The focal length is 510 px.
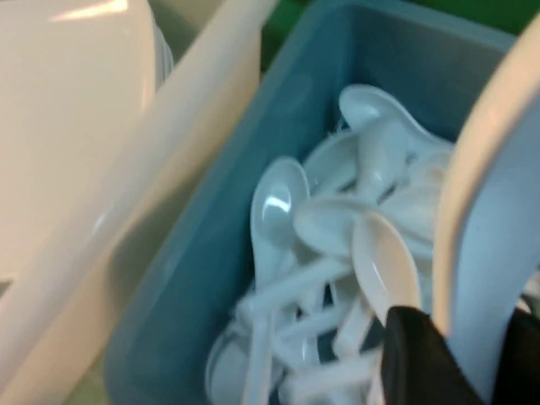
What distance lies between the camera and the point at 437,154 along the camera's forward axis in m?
0.341

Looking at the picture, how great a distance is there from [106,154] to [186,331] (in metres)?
0.127

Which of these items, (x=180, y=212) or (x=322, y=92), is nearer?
(x=180, y=212)

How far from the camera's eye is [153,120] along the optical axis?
248 millimetres

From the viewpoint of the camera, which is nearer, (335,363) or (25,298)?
(25,298)

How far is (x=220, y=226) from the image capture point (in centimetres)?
30.0

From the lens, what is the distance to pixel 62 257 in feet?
0.754

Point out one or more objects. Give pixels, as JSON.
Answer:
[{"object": "spoon", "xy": [503, 197]}]

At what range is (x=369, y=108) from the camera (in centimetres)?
36.1

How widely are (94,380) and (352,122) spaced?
0.245 m

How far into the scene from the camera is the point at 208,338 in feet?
1.082

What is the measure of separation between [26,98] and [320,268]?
0.808 ft

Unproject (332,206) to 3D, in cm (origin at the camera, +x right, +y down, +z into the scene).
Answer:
(3.9, 0.3, 31.5)

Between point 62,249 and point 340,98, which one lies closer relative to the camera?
point 62,249

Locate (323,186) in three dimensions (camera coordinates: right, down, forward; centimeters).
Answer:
(3.5, -1.0, 33.4)

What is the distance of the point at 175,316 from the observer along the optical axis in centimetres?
28.7

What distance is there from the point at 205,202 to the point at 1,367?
126 millimetres

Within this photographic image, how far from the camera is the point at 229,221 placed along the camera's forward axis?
1.011ft
